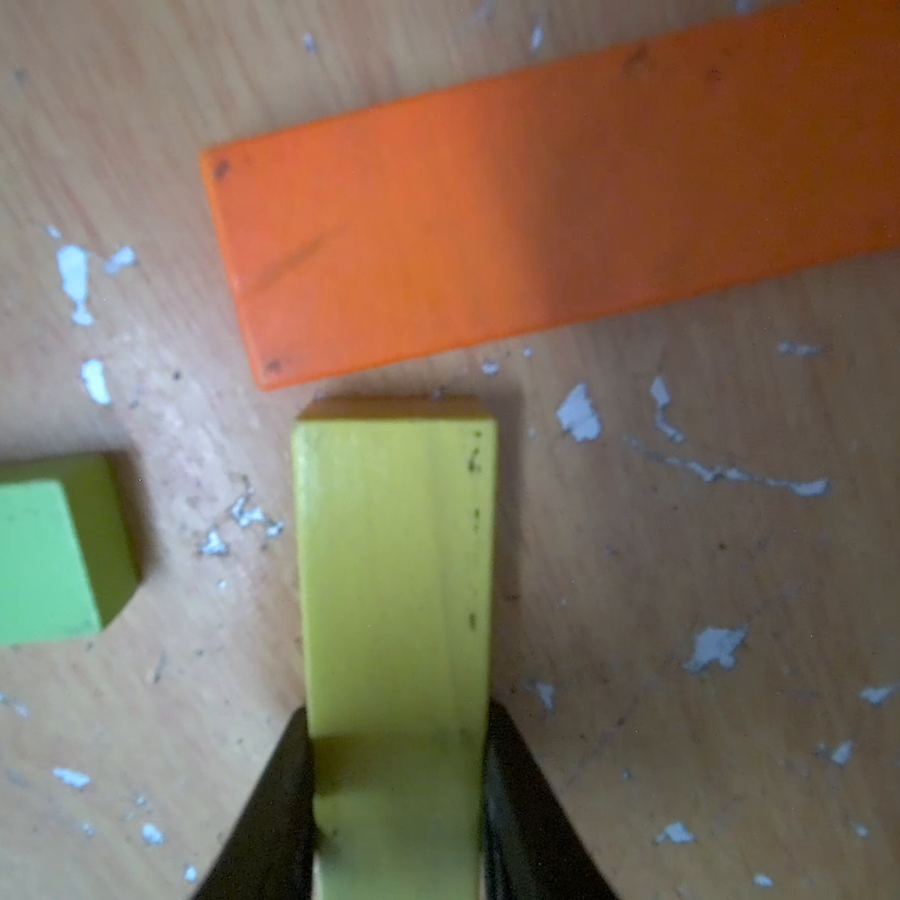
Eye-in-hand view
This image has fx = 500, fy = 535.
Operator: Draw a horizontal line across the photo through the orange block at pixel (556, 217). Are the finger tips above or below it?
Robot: In the photo, the finger tips are below the orange block at pixel (556, 217).
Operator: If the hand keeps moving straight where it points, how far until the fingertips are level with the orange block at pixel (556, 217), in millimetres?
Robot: Approximately 9 millimetres.
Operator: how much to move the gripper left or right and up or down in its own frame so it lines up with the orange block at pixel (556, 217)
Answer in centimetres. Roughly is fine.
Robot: You'd move 2 centimetres to the right and 8 centimetres up.
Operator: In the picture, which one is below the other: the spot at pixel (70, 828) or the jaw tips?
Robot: The spot at pixel (70, 828) appears below the jaw tips in the picture.
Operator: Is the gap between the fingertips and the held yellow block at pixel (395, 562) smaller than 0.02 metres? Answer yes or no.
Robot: no
